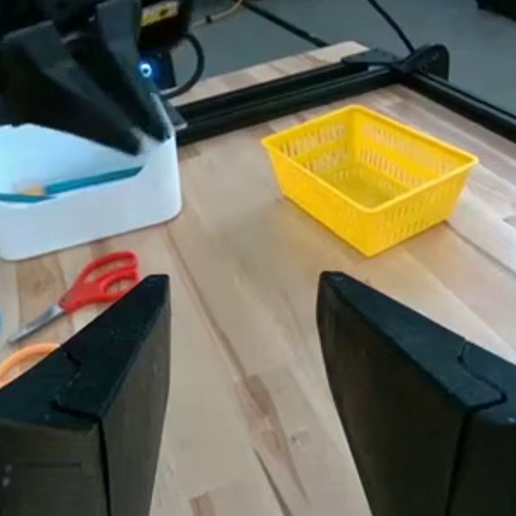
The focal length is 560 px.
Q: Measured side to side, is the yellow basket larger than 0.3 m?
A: no
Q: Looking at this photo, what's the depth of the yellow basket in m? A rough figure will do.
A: roughly 0.54 m
